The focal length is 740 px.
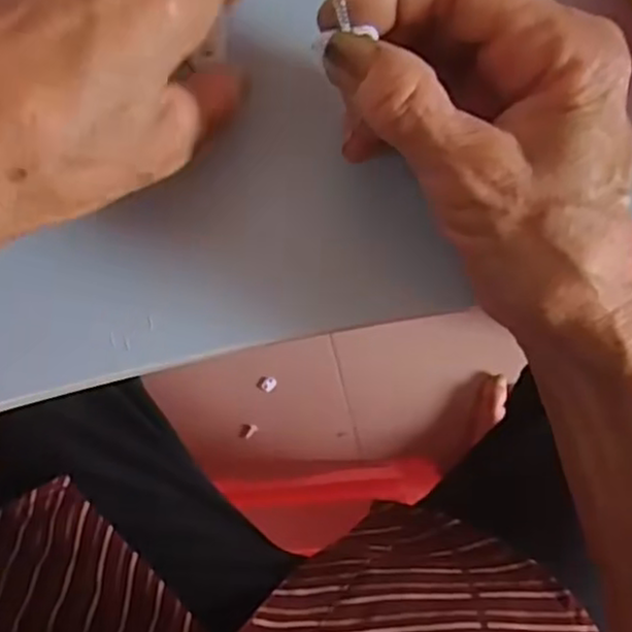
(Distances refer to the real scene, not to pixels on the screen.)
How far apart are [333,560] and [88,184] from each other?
0.306 metres

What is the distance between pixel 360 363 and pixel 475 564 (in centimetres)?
53.9

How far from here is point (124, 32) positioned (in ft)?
0.640

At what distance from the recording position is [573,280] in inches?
8.25

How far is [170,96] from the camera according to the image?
224 mm

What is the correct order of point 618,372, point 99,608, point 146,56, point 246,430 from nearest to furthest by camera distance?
1. point 146,56
2. point 618,372
3. point 99,608
4. point 246,430

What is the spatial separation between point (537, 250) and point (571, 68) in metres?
0.050

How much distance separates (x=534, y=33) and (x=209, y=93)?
100mm

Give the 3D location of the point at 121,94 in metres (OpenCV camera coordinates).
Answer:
(-0.052, -0.059, 0.198)

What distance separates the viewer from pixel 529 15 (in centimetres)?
21.2

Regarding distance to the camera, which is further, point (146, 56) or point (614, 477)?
point (614, 477)

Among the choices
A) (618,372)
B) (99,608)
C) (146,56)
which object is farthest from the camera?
(99,608)

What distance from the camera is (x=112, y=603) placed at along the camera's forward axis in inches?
15.63

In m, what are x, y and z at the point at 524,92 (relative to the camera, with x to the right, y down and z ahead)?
(0.058, -0.063, 0.221)

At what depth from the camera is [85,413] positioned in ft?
1.623

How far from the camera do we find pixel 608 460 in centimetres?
24.4

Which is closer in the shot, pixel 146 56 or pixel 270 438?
pixel 146 56

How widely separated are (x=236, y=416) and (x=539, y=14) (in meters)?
0.789

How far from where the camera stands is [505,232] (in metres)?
0.209

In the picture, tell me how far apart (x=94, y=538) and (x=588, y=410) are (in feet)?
0.978

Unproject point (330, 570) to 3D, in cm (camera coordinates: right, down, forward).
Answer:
(0.8, 14.9, 42.5)

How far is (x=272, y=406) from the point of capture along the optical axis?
3.162 ft
